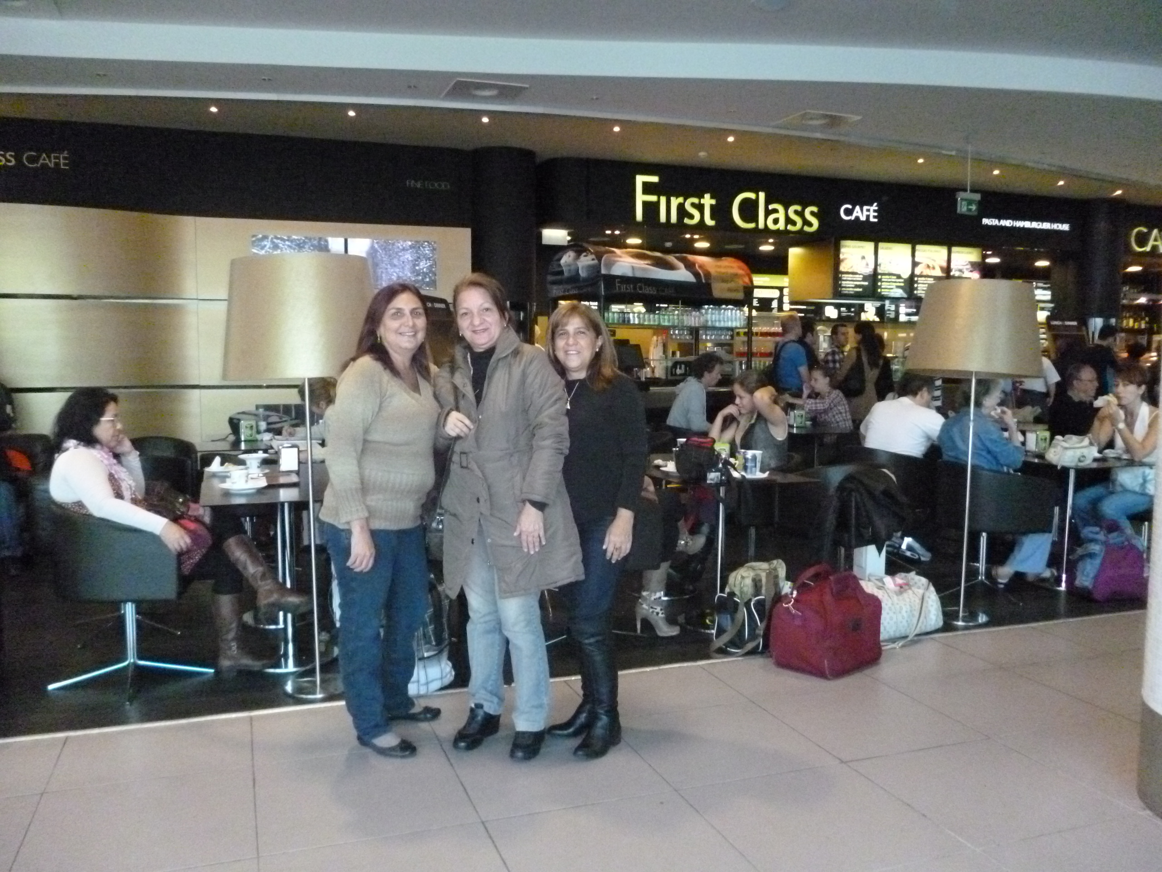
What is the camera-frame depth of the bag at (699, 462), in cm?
442.0
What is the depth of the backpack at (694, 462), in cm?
442.0
